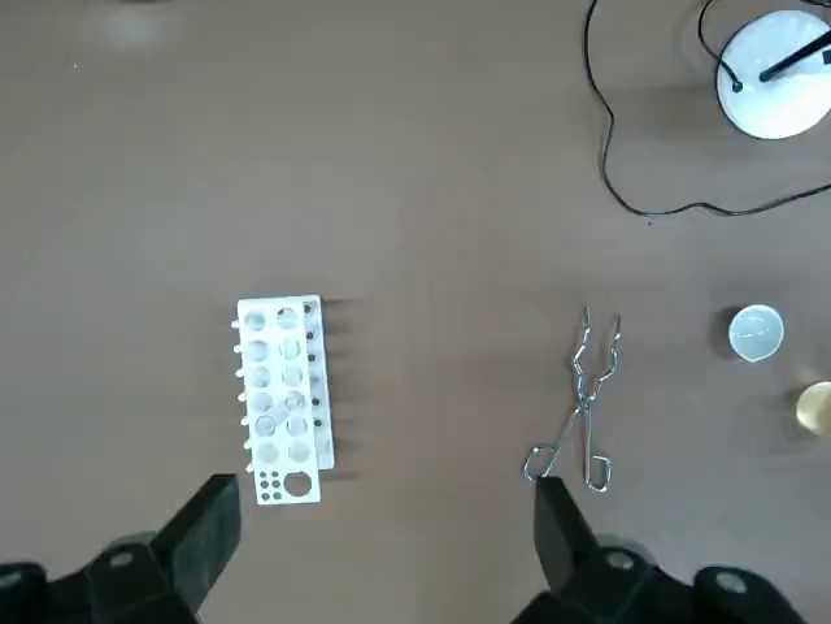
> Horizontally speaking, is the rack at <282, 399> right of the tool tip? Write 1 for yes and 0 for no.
0
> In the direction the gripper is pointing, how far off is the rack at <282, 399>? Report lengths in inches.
~14.7 in
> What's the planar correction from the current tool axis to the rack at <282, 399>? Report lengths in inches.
left: 5.6 in / down: 3.3 in
